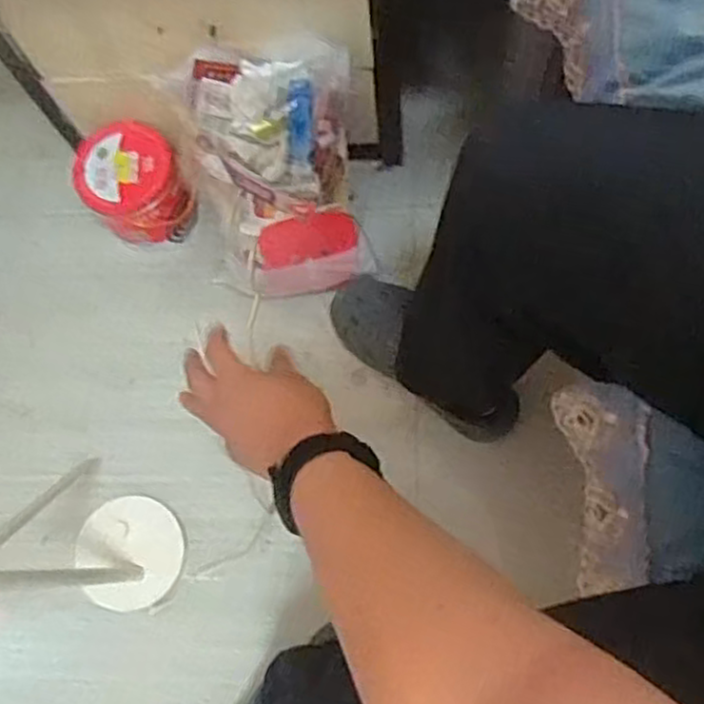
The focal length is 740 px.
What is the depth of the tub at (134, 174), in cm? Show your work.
Edges: (72, 184), (190, 185)
Physical span ≈ 16.1 cm
Span in the image = √((190 − 72)² + (185 − 184)²) = 118 px
Depth = focal length × physical span ÷ span in the image = 740 × 16.1 ÷ 118 = 101.0 cm
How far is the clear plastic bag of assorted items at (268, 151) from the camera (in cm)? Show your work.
Edges: (234, 49), (267, 298)
Physical span ≈ 31.6 cm
Span in the image = √((267 − 234)² + (298 − 49)²) = 251 px
Depth = focal length × physical span ÷ span in the image = 740 × 31.6 ÷ 251 = 93.2 cm
